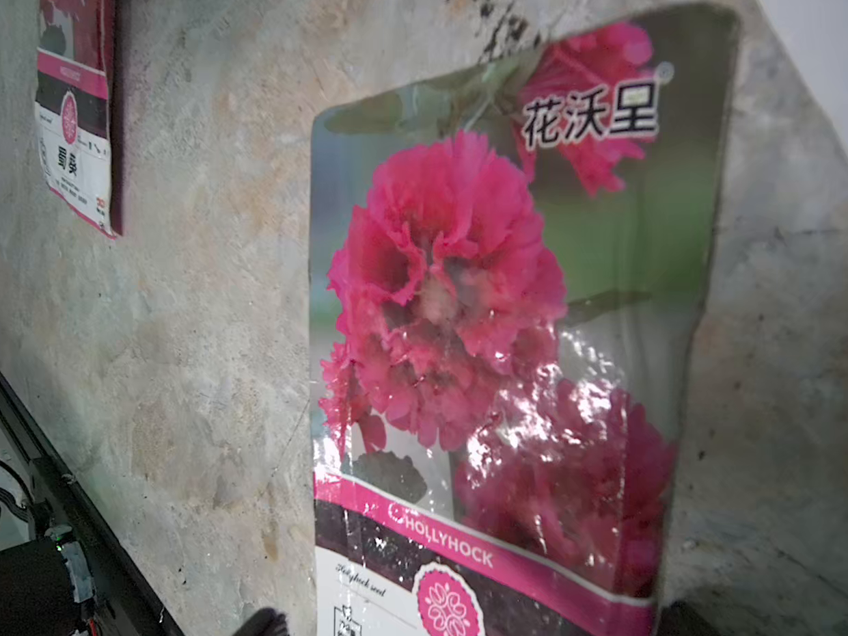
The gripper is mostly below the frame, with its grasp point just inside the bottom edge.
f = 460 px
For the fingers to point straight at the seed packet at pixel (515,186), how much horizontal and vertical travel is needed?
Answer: Translate 0.011 m to the right and 0.076 m up.
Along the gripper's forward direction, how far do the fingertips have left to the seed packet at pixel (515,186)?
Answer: Around 0.044 m forward.
